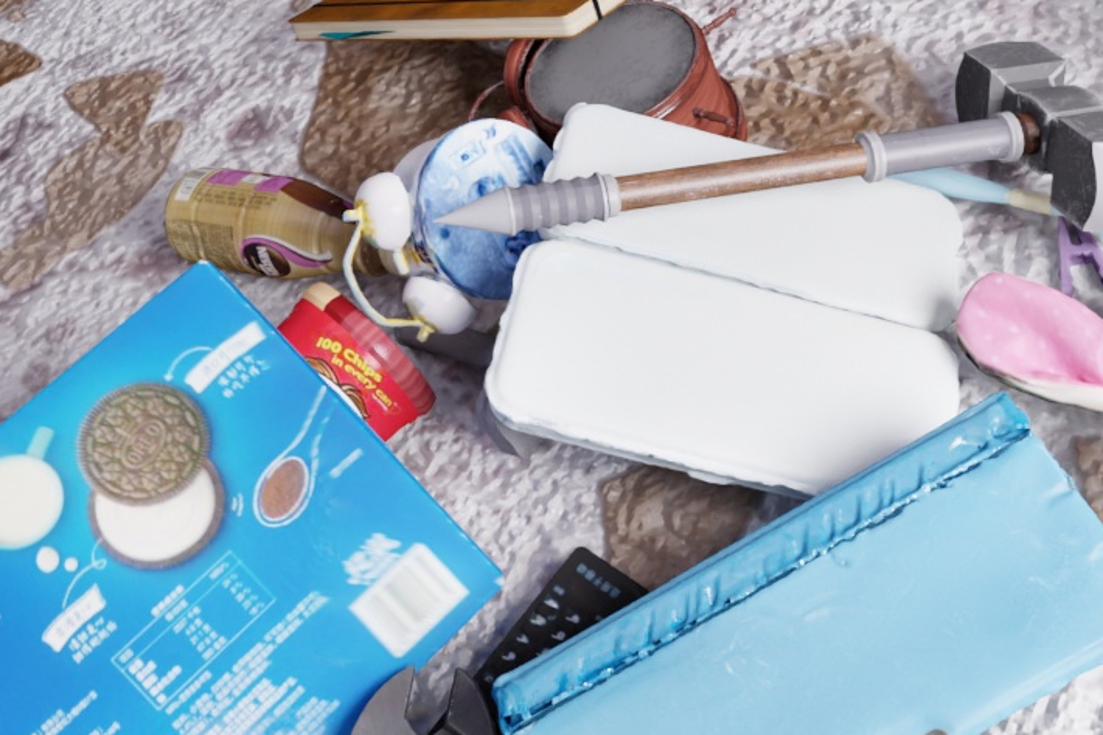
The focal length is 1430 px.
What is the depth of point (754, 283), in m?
0.63
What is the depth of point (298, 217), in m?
0.78
